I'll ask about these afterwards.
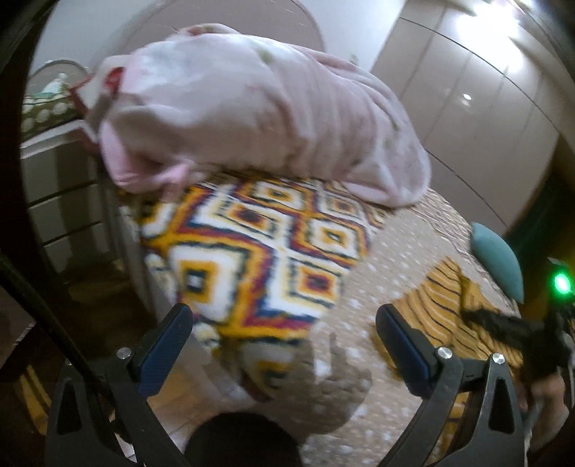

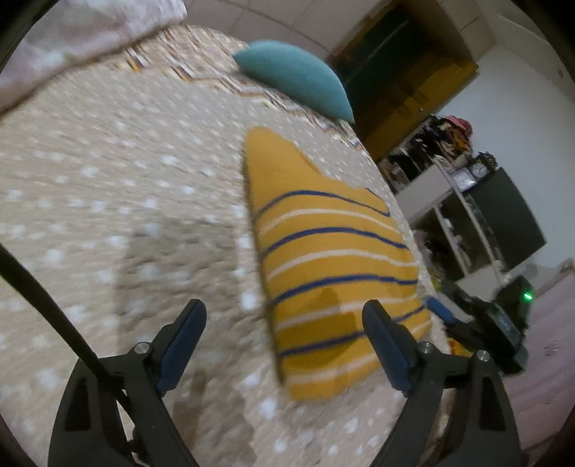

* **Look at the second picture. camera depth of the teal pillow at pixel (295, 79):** 0.513 m
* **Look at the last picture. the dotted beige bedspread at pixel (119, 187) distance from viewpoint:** 0.165 m
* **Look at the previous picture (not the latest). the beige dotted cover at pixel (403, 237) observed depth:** 0.453 m
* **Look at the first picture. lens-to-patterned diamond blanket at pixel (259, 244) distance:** 0.254 m
